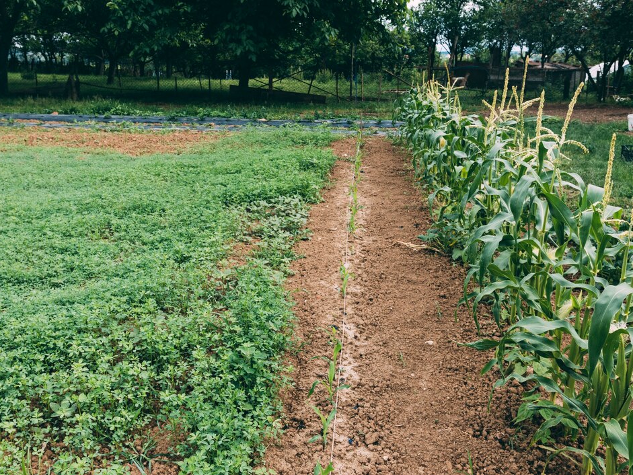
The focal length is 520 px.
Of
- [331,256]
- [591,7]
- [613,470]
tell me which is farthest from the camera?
[591,7]

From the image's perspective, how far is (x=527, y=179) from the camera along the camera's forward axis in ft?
9.22

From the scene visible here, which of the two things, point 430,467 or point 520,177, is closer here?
point 430,467

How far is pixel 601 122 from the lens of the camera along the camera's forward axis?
14.2 m

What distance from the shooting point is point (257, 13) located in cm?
1689

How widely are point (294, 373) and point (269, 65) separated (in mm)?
16579

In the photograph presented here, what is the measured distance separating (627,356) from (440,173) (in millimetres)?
3568

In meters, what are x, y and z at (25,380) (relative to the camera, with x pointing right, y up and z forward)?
(-1.58, -0.78, 2.82)

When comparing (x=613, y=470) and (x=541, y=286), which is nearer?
(x=613, y=470)

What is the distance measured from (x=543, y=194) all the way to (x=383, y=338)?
1503mm

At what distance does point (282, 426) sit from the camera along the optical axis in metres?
2.86

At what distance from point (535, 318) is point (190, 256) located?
2.99 metres

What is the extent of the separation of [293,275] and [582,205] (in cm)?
246

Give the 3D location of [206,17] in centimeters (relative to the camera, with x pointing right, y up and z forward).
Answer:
(-384, 765, 1812)

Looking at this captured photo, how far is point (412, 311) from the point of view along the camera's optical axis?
13.2 feet

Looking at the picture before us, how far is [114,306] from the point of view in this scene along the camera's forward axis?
3.55 m

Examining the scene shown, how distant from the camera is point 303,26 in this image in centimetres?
1814

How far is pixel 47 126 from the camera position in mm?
12405

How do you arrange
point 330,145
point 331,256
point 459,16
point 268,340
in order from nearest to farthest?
point 268,340 → point 331,256 → point 330,145 → point 459,16

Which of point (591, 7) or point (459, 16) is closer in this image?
point (591, 7)

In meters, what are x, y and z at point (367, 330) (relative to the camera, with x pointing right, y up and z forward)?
(0.37, -0.68, 3.84)

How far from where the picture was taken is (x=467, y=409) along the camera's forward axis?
9.76 ft

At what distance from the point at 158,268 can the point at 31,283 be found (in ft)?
3.25
